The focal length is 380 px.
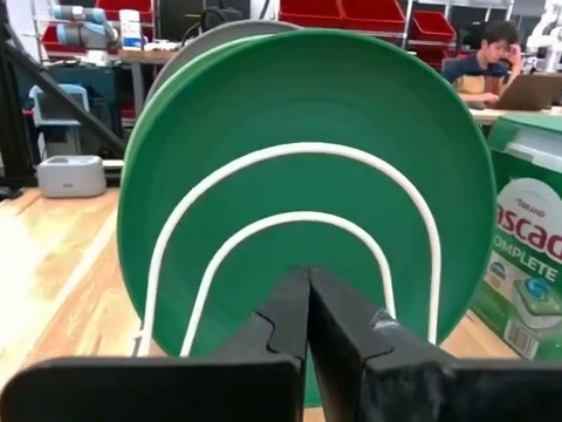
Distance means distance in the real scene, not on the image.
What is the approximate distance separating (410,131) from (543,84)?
2619mm

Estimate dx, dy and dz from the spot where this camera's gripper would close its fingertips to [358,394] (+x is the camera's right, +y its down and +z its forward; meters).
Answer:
(0.006, 0.011, -0.048)

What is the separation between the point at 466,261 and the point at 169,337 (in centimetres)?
21.1

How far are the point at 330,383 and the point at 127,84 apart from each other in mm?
2639

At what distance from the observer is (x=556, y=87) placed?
2.318 metres

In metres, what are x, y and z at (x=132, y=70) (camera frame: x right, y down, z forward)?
(-0.876, -0.826, 2.201)

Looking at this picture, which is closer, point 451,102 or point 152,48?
point 451,102

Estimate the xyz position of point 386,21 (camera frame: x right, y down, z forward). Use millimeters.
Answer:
(916, -1642, 3309)

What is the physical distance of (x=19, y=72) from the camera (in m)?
0.588

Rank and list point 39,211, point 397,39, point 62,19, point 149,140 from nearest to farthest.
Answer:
point 149,140
point 39,211
point 62,19
point 397,39

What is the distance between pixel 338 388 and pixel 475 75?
3070mm

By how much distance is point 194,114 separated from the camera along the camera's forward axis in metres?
0.221

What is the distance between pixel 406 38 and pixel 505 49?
48.58 inches

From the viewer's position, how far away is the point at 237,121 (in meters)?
0.232

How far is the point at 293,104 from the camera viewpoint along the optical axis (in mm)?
237

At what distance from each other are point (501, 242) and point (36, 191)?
679 mm

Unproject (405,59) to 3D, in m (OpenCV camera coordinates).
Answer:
(0.076, -0.092, 0.232)

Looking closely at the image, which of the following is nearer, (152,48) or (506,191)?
(506,191)

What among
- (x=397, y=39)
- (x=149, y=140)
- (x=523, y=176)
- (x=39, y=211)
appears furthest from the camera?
(x=397, y=39)

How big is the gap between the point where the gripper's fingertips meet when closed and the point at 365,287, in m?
0.164

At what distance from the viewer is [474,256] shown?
272 millimetres

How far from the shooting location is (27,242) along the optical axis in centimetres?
46.8

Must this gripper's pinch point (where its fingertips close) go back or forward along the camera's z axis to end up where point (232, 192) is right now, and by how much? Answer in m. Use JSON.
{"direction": "forward", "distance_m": 0.127}

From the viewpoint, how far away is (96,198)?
616mm

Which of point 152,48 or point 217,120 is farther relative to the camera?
point 152,48

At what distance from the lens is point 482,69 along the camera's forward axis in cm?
262.6

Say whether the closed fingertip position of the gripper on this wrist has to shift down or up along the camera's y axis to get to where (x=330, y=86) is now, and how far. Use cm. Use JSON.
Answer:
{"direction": "up", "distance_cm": 9.6}
